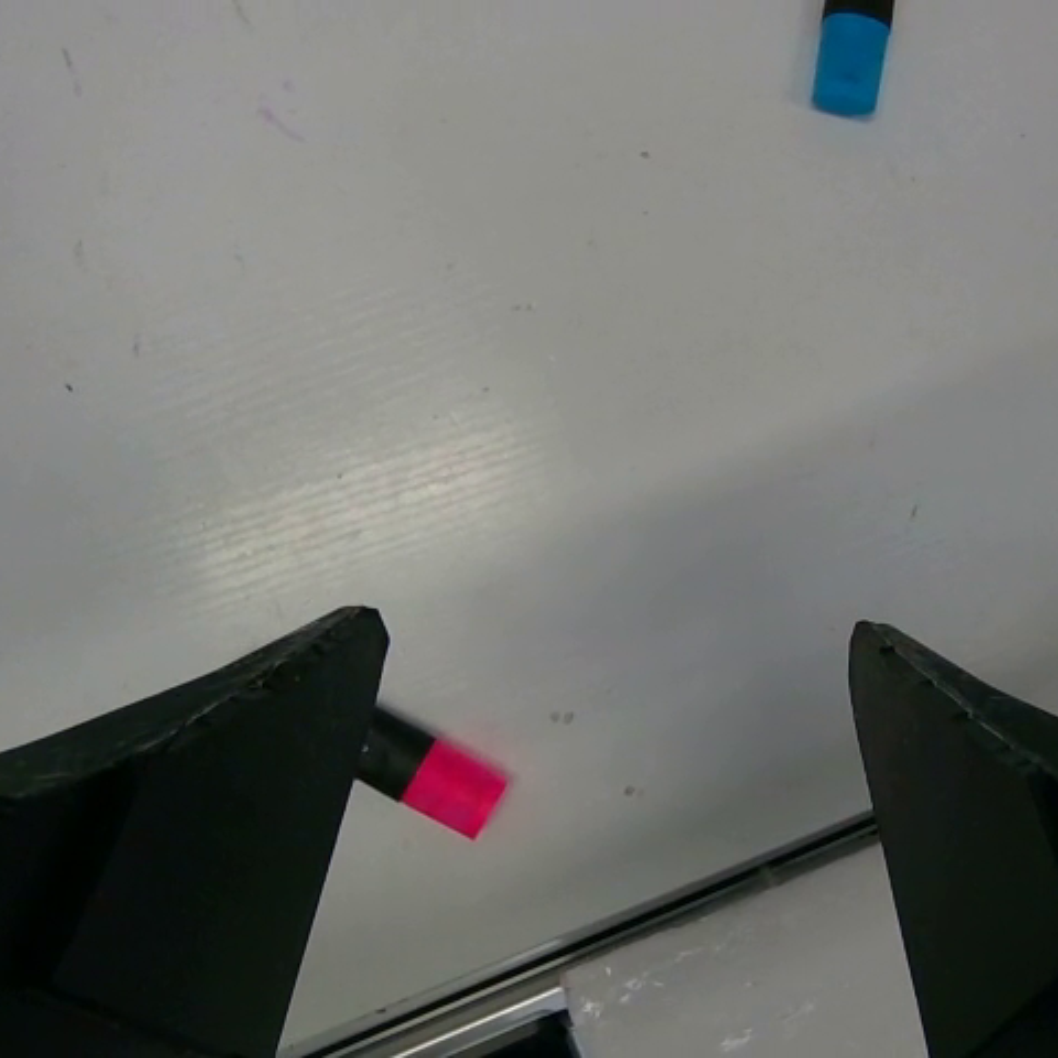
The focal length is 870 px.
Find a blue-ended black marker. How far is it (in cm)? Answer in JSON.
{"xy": [869, 38], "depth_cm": 33.1}
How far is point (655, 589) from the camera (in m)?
0.34
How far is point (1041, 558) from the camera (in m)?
0.36
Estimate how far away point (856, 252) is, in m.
0.35
